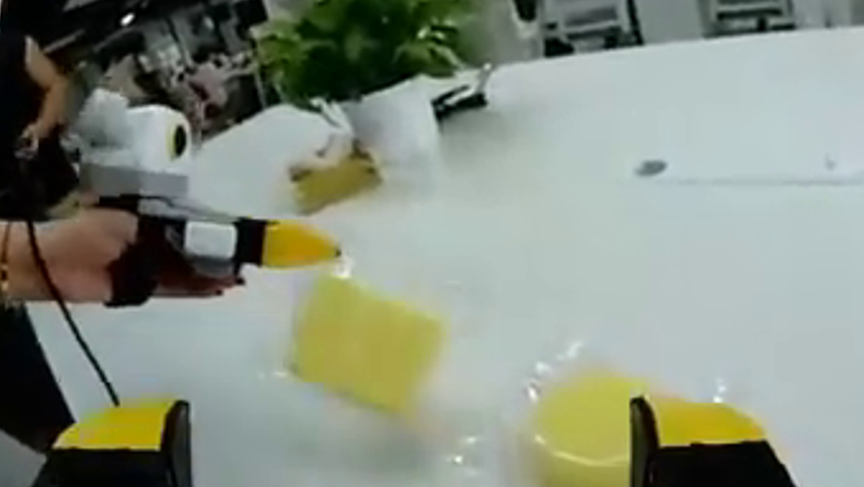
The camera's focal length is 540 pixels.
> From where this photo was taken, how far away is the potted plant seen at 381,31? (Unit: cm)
Approx. 81.7 cm.
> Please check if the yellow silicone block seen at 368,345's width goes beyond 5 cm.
Yes.
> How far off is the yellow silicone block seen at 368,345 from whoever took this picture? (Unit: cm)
Approx. 32.8 cm.
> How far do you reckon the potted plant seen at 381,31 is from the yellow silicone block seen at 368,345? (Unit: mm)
Approx. 587 mm.
